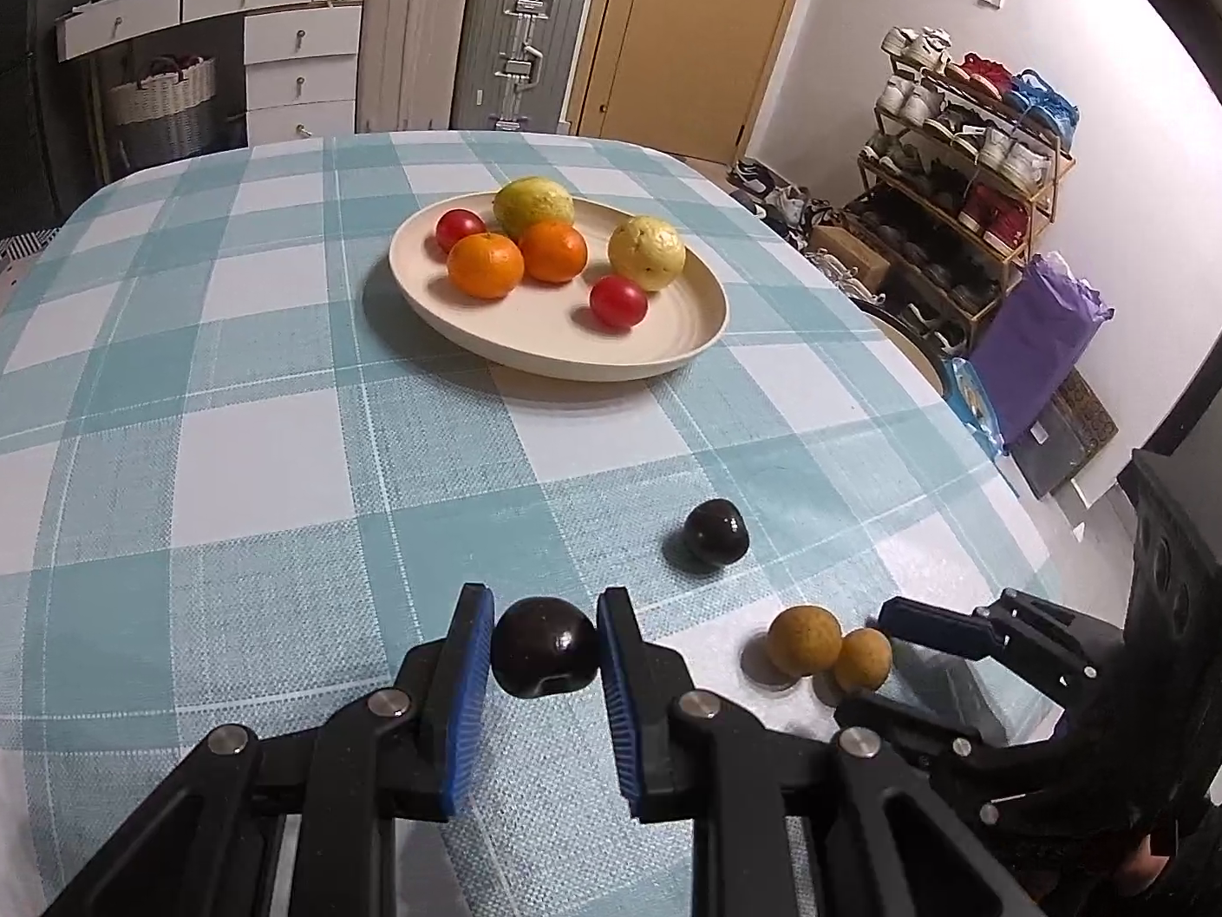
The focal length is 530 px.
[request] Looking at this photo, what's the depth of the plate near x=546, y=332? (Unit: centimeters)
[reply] Its depth is about 32.8 cm.
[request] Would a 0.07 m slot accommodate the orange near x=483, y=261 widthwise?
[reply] yes
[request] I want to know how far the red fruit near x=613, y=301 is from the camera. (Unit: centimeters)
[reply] About 32.2 cm from the camera.
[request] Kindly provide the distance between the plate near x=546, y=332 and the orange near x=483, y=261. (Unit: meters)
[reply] 0.061 m
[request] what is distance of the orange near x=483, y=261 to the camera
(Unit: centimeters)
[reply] The depth is 31.6 cm.
